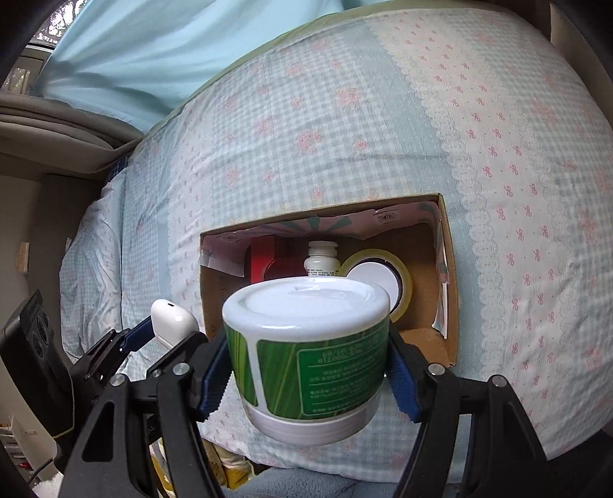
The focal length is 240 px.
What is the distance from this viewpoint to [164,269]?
52.6 cm

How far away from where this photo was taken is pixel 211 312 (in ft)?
1.059

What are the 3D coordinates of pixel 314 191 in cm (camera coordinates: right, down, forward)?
(1.3, -10.9, 35.0)

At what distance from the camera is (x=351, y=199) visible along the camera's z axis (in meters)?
0.325

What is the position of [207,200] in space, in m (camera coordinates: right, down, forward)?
(-0.210, -0.132, 0.458)

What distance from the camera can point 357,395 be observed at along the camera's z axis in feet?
0.232

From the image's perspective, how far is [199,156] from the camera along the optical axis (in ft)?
1.594

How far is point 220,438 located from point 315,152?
64.9 cm

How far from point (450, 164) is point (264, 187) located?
0.301m

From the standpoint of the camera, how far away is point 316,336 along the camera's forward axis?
6.3cm

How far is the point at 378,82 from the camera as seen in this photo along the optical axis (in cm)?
30.1

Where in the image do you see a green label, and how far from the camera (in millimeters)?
[306,356], 64 millimeters

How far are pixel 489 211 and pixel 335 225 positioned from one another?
0.708 ft

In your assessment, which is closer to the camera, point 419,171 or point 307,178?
point 419,171

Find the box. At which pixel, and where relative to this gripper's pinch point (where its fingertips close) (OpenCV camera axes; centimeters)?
[448, 268], offset (12.8, -3.1, 5.7)

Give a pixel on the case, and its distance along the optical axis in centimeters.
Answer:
[172,324], 15.5 centimeters

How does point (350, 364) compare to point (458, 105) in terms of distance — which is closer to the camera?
point (350, 364)

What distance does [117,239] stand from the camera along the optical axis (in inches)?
26.50

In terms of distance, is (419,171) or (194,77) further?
(194,77)

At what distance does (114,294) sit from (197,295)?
0.504m
